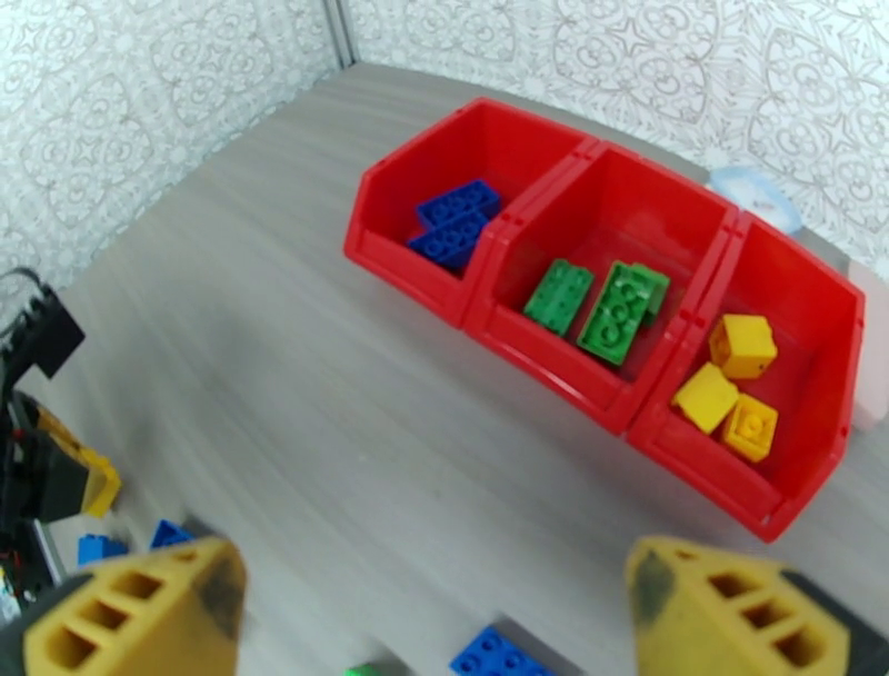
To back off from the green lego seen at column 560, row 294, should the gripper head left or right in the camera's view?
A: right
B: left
B
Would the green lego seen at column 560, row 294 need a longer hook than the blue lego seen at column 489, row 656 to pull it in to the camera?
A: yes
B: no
A
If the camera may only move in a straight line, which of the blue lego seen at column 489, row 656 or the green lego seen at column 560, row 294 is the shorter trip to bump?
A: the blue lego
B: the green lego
A
